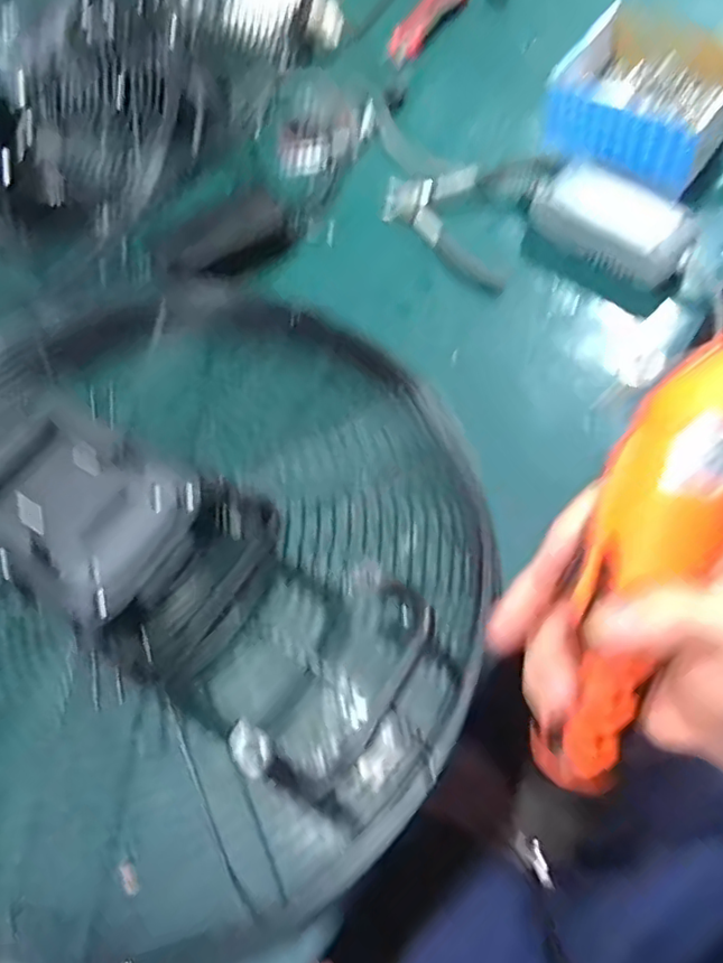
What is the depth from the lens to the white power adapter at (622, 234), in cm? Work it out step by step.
Opposite edges: (538, 187), (686, 258)
True size across the line of sight ≈ 13.1 cm
Apparent size = sqrt((686 - 538)^2 + (258 - 187)^2) = 164 px
Focal length ≈ 660 px
Distance from the camera = focal length * true size / apparent size = 660 * 13.1 / 164 = 52.7 cm
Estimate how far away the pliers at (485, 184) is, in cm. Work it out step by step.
Opposite edges: (555, 156), (487, 292)
True size across the line of sight ≈ 13.0 cm
Apparent size = sqrt((555 - 487)^2 + (292 - 156)^2) = 152 px
Distance from the camera = focal length * true size / apparent size = 660 * 13.0 / 152 = 56.4 cm
